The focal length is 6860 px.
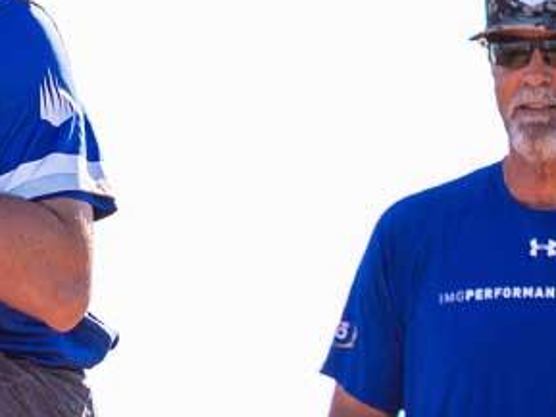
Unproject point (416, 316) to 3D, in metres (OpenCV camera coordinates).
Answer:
(0.31, 0.24, 15.37)

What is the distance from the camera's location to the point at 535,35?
14931 mm

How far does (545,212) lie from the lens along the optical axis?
1526cm

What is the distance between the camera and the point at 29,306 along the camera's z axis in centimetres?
1345

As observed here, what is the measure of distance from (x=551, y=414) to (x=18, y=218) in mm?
1942

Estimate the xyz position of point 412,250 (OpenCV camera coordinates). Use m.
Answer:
(0.30, 0.10, 15.53)

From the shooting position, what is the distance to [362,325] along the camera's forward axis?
1561 centimetres

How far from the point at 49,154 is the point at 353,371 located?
2.08 meters

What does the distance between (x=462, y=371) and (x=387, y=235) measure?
0.70 metres

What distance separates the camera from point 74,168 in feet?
44.8

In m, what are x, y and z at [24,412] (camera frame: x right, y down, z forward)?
(-0.52, 0.42, 14.03)

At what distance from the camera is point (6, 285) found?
13312mm

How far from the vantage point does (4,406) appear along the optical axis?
548 inches

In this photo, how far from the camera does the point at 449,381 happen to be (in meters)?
15.1

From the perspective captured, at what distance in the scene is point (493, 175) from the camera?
1558 cm
